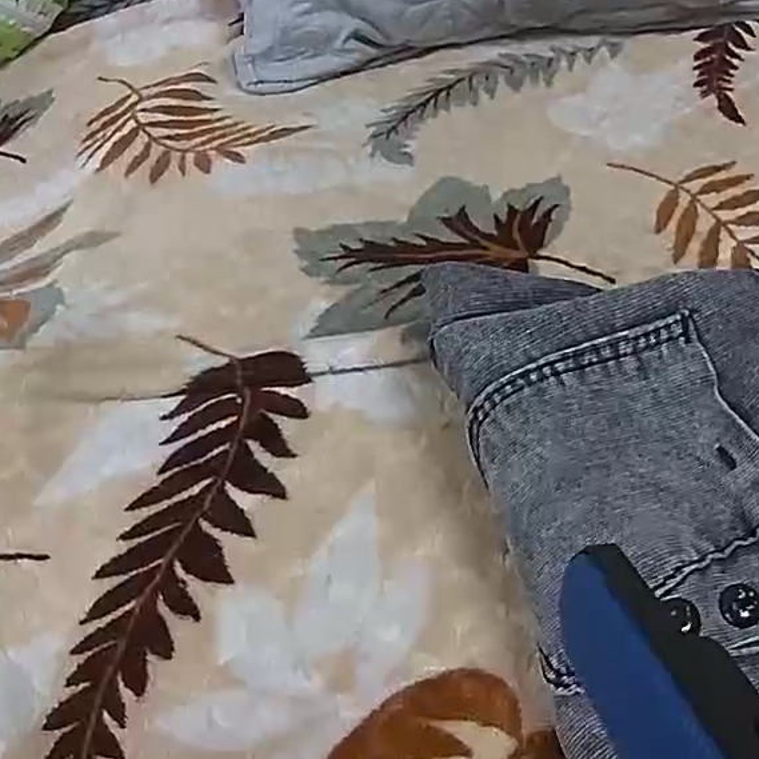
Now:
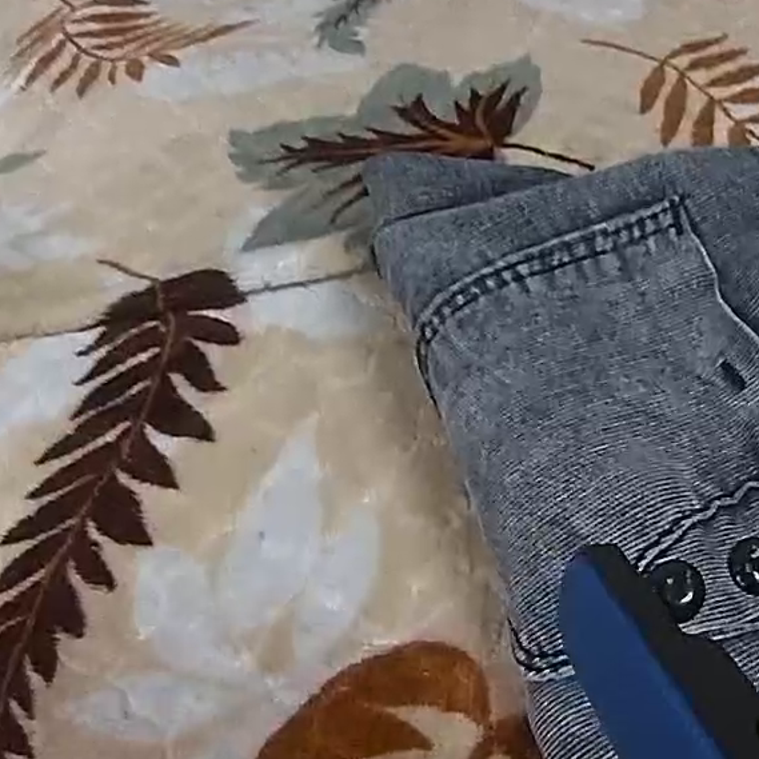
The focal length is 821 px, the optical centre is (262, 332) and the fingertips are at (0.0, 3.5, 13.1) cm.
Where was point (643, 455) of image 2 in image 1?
[652, 518]
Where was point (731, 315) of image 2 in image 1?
[727, 409]
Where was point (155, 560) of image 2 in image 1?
[235, 597]
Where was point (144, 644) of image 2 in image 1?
[225, 667]
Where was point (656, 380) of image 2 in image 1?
[664, 460]
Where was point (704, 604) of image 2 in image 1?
[699, 634]
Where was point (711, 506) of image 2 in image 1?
[706, 558]
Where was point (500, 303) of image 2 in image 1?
[541, 393]
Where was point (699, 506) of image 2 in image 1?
[696, 557]
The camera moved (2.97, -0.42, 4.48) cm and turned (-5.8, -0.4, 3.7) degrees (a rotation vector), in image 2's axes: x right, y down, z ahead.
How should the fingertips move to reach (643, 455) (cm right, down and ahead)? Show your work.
Same point in image 1: (652, 518)
Lens distortion: too large to triangulate
Estimated depth ≈ 18.1 cm
Right of the camera ≈ 9.2 cm
Down from the camera ≈ 3.0 cm
From the fingertips = (right, down, depth) - fingertips = (9.2, 3.0, 18.1) - (0.0, 3.5, 13.1) = (9.2, -0.5, 5.0) cm
Is that point where the fingertips would close? no
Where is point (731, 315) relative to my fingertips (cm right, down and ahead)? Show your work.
Same point in image 1: (727, 409)
Lens distortion: too large to triangulate
Estimated depth ≈ 20.0 cm
Right of the camera ≈ 12.9 cm
Down from the camera ≈ -0.5 cm
From the fingertips = (right, down, depth) - fingertips = (12.9, -0.5, 20.0) - (0.0, 3.5, 13.1) = (12.9, -4.0, 6.9) cm
Is that point where the fingertips would close? no
